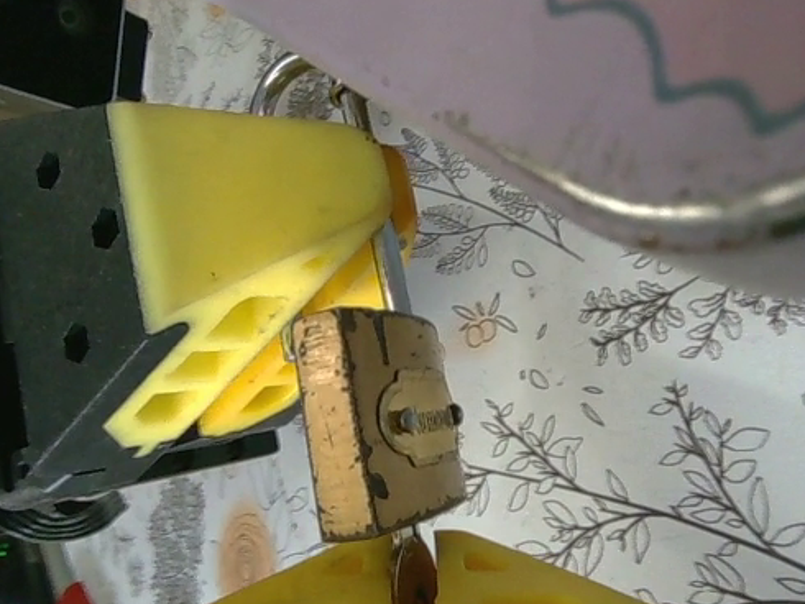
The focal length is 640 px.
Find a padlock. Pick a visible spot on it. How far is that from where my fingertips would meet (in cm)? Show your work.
Where the fingertips would meet: at (413, 563), depth: about 9.3 cm
Padlock: at (385, 419), depth: about 7.2 cm
Ahead = object depth - fingertip depth = 7.2 - 9.3 = -2.1 cm
Right of the fingertips: about -0.3 cm
Down from the fingertips: about -2.4 cm
Straight-line distance = sqrt(ahead^2 + right^2 + down^2) = sqrt((-2.1)^2 + (-0.3)^2 + (-2.4)^2) = 3.2 cm
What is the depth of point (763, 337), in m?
0.098
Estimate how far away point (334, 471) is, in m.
0.068
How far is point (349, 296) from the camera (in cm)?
10.6
